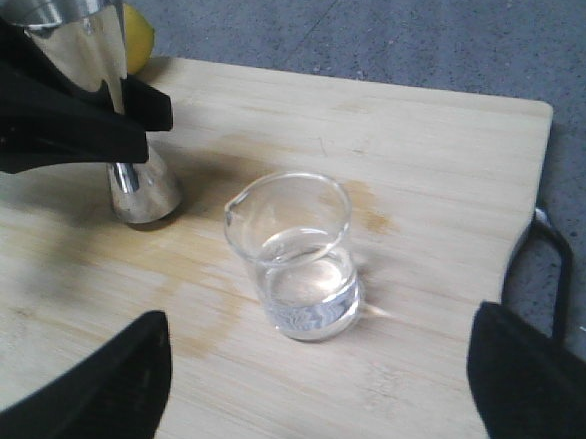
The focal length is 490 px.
**To tow the jigger toward the nearer side edge of the picture, do you pull it left?**
yes

**Does the jigger lie within pixel columns 0 to width / 2?**
yes

**Suppose one were moved onto the camera's line of sight to the other, both keeping their distances. Which of the jigger or the lemon would be blocked?**
the lemon

**Seen from the wrist camera, should the robot steer its gripper left or right to approach the lemon?**
left

**Measuring sideways from the lemon, which edge of the frame, left or right, could a ruler reach in the shortest distance?**
left

